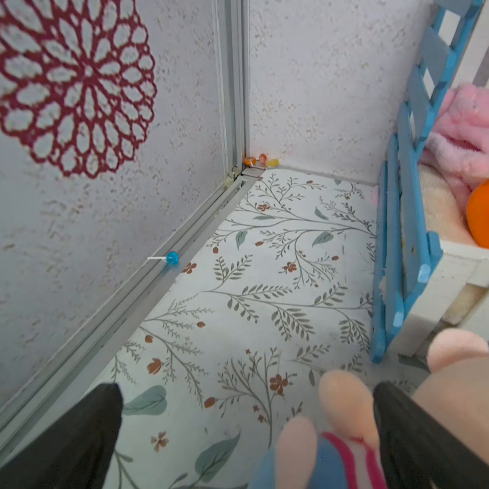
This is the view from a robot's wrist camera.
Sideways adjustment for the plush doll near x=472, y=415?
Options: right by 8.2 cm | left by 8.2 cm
right by 8.2 cm
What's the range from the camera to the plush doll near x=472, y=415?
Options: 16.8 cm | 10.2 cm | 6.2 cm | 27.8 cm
10.2 cm
